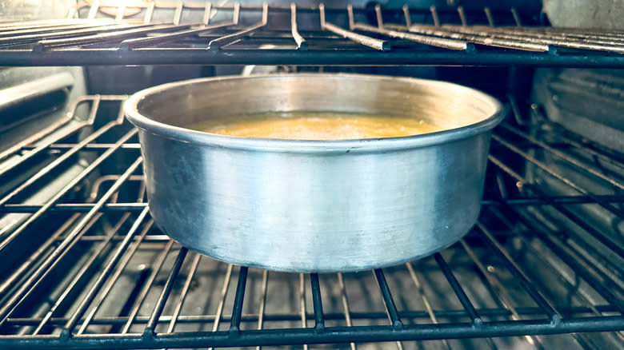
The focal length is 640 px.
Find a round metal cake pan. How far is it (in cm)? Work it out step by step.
Position in the image: (314, 176)
Edge pixels: (144, 169), (483, 173)
Apparent span = √((483 − 144)² + (173 − 169)²) = 339 px
Real span ≈ 20.3 cm
Depth = focal length × real span / apparent span = 640 × 20.3 / 339 = 38.3 cm
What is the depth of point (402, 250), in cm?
39.1
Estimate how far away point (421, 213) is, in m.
0.387
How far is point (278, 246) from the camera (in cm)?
37.9
